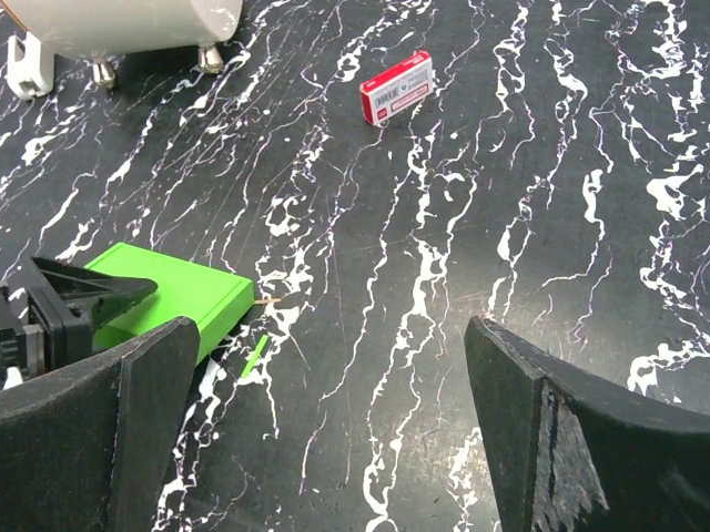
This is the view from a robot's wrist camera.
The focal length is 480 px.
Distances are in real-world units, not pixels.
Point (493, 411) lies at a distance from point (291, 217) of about 31.4 centimetres.
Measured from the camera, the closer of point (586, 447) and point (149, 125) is point (586, 447).
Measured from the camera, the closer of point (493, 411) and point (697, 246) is point (493, 411).
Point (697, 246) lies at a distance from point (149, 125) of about 50.5 centimetres.
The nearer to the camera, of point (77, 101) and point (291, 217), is point (291, 217).
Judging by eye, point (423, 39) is 50.4 centimetres from the camera.
